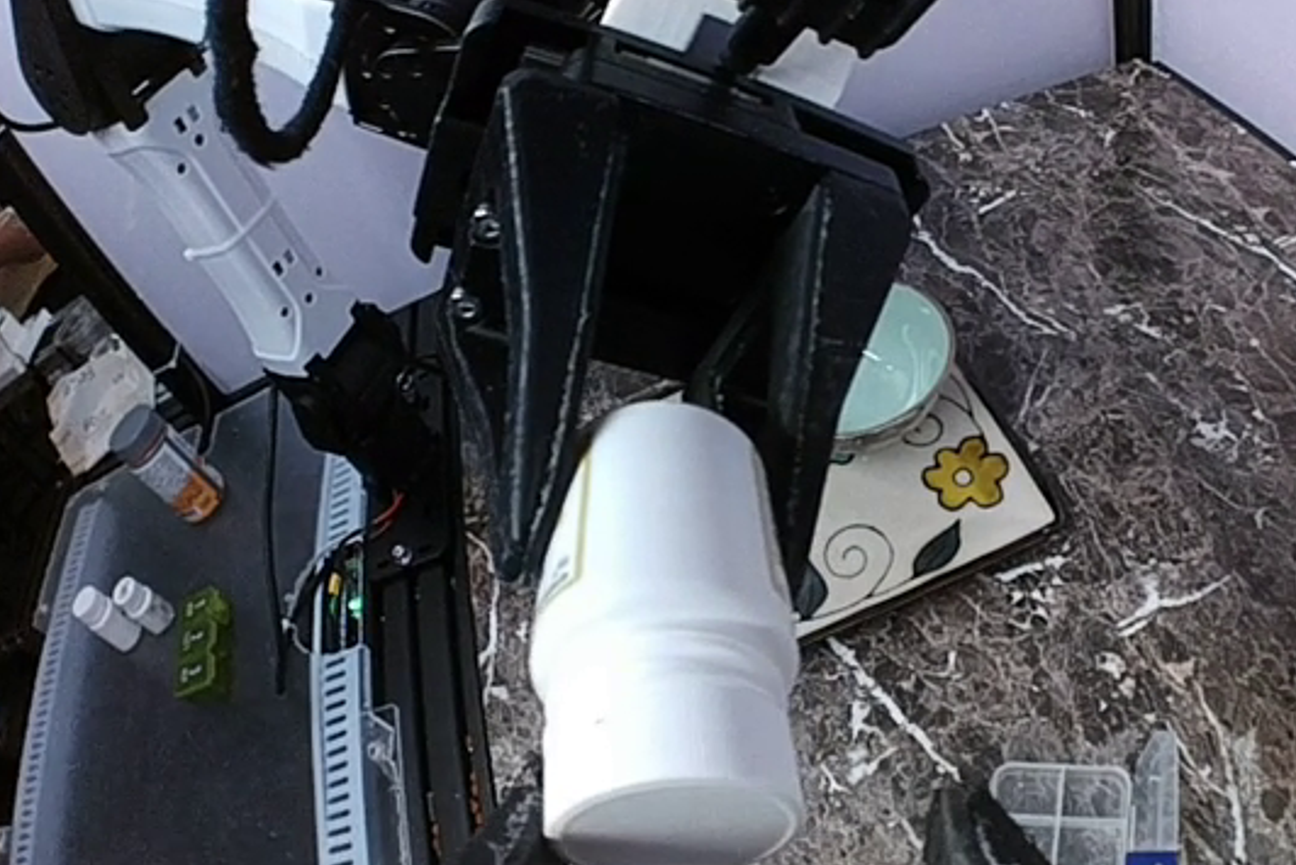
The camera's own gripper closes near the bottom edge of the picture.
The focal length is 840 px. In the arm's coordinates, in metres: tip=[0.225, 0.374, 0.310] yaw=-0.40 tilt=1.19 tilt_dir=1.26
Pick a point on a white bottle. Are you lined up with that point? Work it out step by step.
White bottle: at (661, 654)
Where the gripper would land, going straight down: (747, 826)
Offset right in the picture ≈ -0.003 m
Offset up in the picture ≈ 0.013 m
Picture right, in the arm's axes = (cos(yaw), sin(yaw)) = (cos(-0.40), sin(-0.40)) = (0.921, -0.389)
Picture up, in the arm's axes = (-sin(yaw), cos(yaw)) = (0.389, 0.921)
Move = offset right · picture right + offset up · picture up = -0.003 · (0.921, -0.389) + 0.013 · (0.389, 0.921) = (0.002, 0.013) m
New position = tip + move = (0.225, 0.374) + (0.002, 0.013) = (0.227, 0.387) m
Distance to move = √(0.002² + 0.013²) = 0.013 m
Lined up (within 0.02 m)? 0.013 < 0.02, so yes
